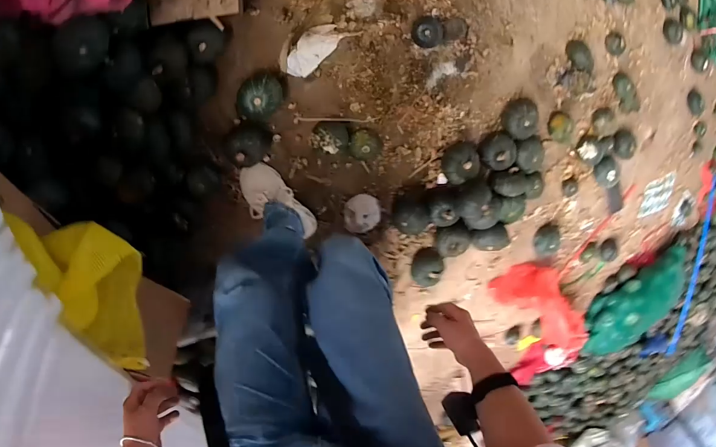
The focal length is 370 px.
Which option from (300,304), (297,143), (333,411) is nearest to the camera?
(333,411)

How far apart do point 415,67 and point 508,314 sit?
0.949 meters

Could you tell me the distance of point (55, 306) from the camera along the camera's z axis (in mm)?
403

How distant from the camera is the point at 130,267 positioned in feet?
1.716

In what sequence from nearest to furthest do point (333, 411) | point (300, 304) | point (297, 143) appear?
1. point (333, 411)
2. point (300, 304)
3. point (297, 143)

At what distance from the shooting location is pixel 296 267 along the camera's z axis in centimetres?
64.7

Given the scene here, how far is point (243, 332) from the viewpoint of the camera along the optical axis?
19.57 inches

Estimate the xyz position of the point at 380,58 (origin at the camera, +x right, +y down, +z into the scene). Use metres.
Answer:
(0.051, -0.381, 0.802)

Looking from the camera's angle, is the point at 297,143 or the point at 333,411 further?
the point at 297,143

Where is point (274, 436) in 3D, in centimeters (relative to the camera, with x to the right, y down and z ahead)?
(-10.2, 26.3, 39.5)

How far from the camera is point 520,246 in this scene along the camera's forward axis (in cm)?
118.1

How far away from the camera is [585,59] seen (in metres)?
0.834

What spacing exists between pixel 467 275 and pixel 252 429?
0.923 metres

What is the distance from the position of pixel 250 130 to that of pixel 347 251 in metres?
0.408

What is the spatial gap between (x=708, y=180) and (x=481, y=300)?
1.421 m

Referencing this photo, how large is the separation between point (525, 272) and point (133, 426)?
3.955 feet

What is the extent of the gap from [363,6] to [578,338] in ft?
4.728

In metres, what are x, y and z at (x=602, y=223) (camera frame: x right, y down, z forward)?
(0.953, 0.022, 1.227)

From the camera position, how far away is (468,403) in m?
0.443

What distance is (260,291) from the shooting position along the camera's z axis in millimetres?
552

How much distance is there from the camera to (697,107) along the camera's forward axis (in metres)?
0.999
